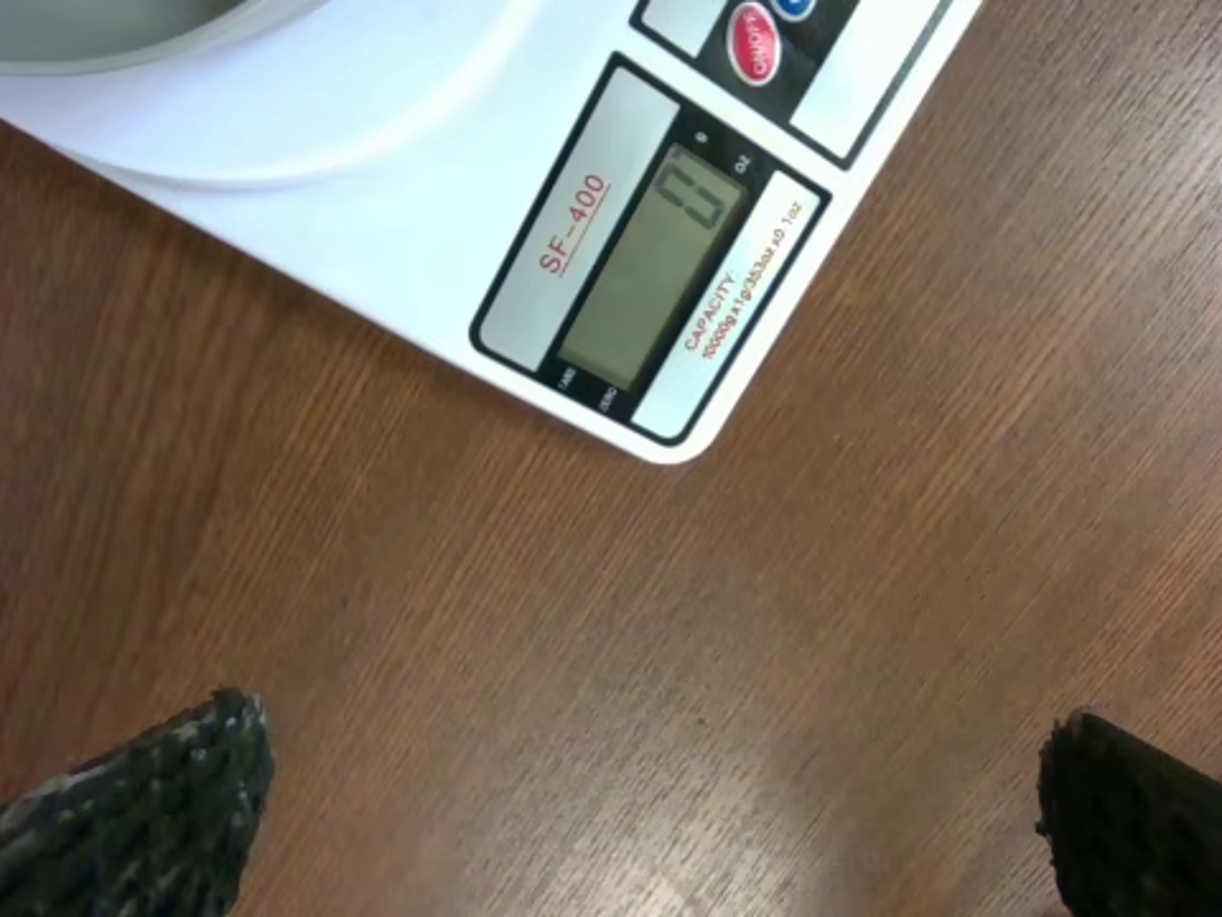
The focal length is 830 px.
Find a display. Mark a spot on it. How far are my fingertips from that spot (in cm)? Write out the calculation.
Where the fingertips would meet: at (662, 752), depth ≈ 9.5 cm
Display: at (688, 205), depth ≈ 17.9 cm
Forward = object depth - fingertip depth = 17.9 - 9.5 = 8.4 cm
Right of the fingertips ≈ 0.5 cm
Down from the fingertips ≈ -8.9 cm
Total distance = √(forward² + right² + down²) = √(8.4² + 0.5² + (-8.9)²) = 12.2 cm
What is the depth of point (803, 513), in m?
0.221
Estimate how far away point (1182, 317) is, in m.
0.211
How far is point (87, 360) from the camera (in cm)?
20.0
